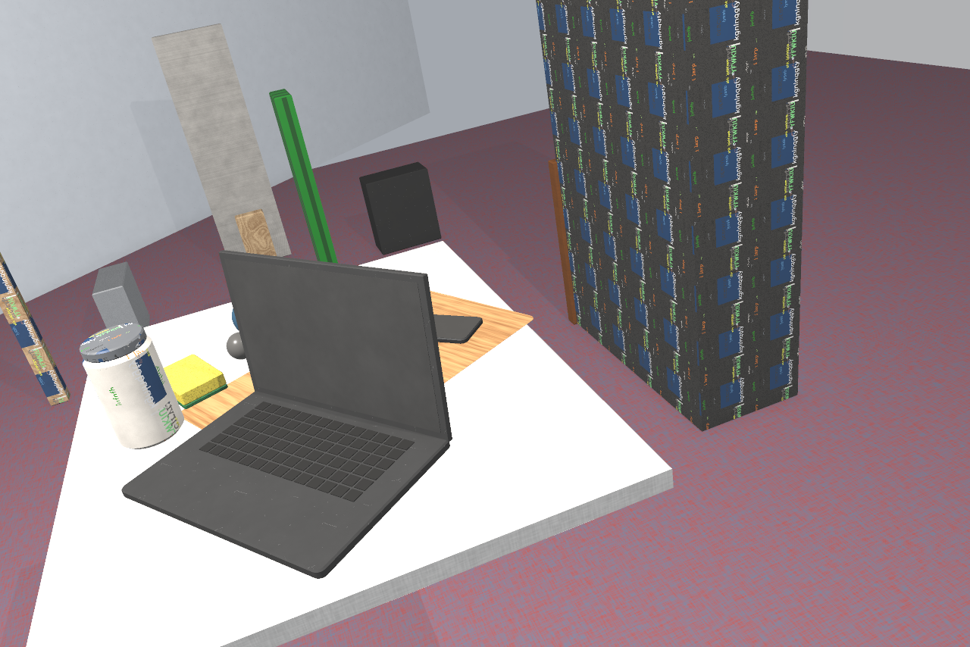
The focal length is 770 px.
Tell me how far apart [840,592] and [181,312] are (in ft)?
9.57

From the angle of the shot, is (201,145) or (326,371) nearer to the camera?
(326,371)

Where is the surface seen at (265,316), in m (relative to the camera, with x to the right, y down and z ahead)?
(-0.285, -0.009, 1.000)

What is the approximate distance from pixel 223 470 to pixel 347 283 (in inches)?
10.71

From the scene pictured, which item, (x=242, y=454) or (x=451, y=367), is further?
(x=451, y=367)

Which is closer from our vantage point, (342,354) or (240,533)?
(240,533)

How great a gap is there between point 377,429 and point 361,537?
0.18 metres

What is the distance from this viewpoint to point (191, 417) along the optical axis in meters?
1.07

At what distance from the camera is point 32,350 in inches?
110.46

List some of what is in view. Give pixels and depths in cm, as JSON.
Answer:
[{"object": "laptop", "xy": [313, 413], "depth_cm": 100.4}]

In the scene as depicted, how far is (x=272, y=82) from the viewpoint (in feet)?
16.63

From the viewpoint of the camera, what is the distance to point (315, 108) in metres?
5.40

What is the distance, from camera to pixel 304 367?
998 mm

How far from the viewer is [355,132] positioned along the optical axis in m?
5.76

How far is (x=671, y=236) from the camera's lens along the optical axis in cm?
196.4

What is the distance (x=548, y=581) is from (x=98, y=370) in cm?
114.0

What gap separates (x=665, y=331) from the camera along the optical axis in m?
2.15

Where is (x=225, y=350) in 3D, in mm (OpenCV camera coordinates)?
(-418, 43, 1240)
